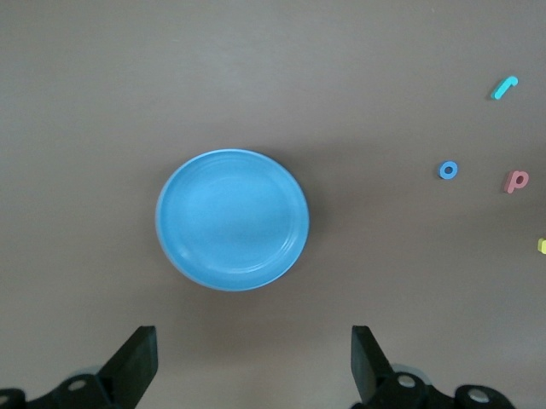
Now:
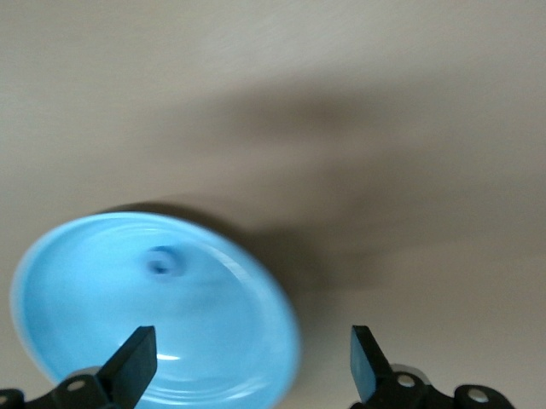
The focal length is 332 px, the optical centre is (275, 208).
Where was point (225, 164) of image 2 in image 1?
[279, 132]
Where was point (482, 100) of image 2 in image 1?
[392, 110]
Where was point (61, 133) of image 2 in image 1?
[199, 111]
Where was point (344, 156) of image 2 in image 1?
[334, 131]
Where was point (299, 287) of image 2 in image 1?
[309, 200]
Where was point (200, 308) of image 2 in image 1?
[257, 209]
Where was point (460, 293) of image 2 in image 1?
[386, 204]
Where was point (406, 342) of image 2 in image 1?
[361, 234]
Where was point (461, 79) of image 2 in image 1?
[384, 101]
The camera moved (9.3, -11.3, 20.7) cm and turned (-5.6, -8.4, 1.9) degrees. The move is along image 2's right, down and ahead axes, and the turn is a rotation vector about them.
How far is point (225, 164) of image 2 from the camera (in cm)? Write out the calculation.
Same point in image 1: (279, 132)
Lens distortion: small
With the camera's turn undone = (279, 132) rotated by (5.6, 8.4, -1.9) degrees = (326, 95)
Disparity in x = 326 - 225 = 101 px
Pixels from centre = 326 - 275 = 51 px
Depth = (focal length * move right - pixels from centre * move ahead) / disparity = (332 * 9.3 - 51 * 20.7) / 101 = (3087.6 - 1055.7) / 101 = 2031.9 / 101 = 20.1 cm
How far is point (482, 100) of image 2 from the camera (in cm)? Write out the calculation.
Same point in image 1: (392, 110)
Lens distortion: small
With the camera's turn undone = (392, 110) rotated by (5.6, 8.4, -1.9) degrees = (451, 60)
Disparity in y = 60 - 100 = -40 px
Pixels from centre = 60 - 208 = -148 px
Depth = (focal length * move down - pixels from centre * move ahead) / disparity = (332 * (-11.3) - (-148) * 20.7) / (-40) = (-3751.6 - (-3063.6)) / (-40) = -688 / (-40) = 17.2 cm
